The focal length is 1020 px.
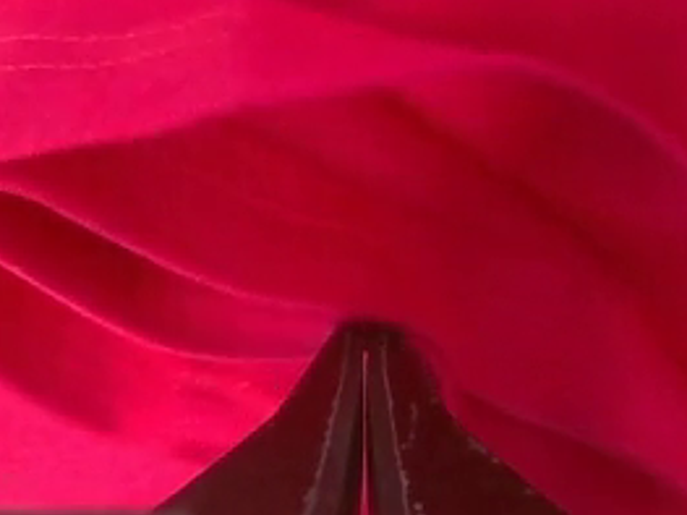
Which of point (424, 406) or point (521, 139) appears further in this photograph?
point (521, 139)

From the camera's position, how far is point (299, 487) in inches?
3.49

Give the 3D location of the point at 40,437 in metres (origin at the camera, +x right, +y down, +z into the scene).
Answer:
(-0.060, 0.036, 0.205)

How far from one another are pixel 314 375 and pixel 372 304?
0.107 ft

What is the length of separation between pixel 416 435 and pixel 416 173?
6.3cm

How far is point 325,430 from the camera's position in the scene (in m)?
0.105

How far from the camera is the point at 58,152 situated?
5.96 inches

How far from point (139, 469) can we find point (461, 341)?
77mm

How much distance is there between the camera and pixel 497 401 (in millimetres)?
155

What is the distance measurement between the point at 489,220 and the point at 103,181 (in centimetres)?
5.9

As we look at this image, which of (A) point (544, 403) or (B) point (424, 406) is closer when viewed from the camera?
(B) point (424, 406)

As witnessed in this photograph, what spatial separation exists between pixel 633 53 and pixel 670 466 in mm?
64

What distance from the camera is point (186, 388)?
18.8 cm

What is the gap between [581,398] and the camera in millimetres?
155

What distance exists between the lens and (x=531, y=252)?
15.8 centimetres

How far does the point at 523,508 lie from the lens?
83 millimetres

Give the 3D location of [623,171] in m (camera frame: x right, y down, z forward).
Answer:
(0.042, -0.013, 0.152)

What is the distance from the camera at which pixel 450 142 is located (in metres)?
0.157

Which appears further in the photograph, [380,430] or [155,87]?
[155,87]

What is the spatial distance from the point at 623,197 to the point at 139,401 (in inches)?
3.73

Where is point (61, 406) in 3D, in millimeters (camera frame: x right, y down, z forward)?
(-52, 27, 188)
